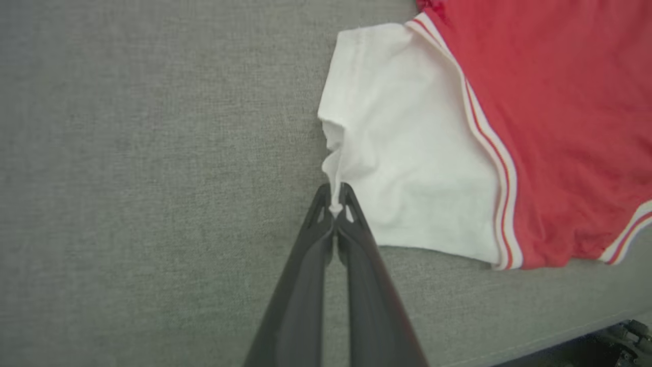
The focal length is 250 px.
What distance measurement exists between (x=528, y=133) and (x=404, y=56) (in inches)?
3.50

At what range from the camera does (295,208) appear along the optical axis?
0.409 feet

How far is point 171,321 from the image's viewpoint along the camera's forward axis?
110 millimetres

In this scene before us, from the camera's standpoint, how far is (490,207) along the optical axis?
13.7 centimetres

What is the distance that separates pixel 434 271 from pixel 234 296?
100mm

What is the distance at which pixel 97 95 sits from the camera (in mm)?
123

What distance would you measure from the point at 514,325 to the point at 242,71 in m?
0.206

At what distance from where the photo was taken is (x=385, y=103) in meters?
0.138

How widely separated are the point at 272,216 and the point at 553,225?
159 mm

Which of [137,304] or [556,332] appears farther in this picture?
[556,332]

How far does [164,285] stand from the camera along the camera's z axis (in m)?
0.111

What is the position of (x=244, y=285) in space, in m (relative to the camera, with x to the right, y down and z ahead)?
(-0.038, 0.051, 0.116)

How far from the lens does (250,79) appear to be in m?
0.135

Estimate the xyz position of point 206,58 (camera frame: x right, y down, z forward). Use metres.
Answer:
(-0.065, -0.065, 0.135)

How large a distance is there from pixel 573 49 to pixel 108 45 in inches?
11.85

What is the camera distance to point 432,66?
145 millimetres

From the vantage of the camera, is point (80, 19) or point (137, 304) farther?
point (80, 19)

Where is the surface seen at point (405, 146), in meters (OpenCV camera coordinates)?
(0.044, -0.017, 0.137)

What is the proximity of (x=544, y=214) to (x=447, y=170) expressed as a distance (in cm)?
6.6

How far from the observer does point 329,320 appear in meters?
0.121

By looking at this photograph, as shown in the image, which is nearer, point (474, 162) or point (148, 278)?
point (148, 278)
